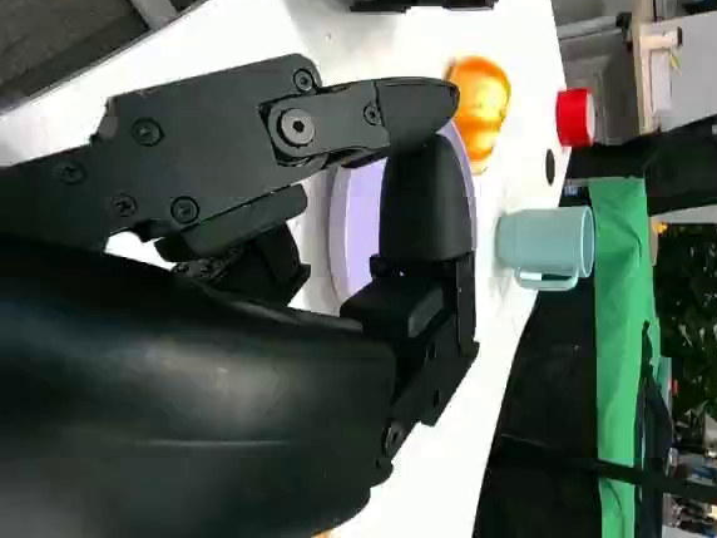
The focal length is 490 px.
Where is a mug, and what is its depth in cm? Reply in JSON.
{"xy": [539, 242], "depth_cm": 53.5}
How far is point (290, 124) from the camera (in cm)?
8.1
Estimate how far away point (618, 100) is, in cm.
200.5
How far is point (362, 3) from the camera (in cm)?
30.6
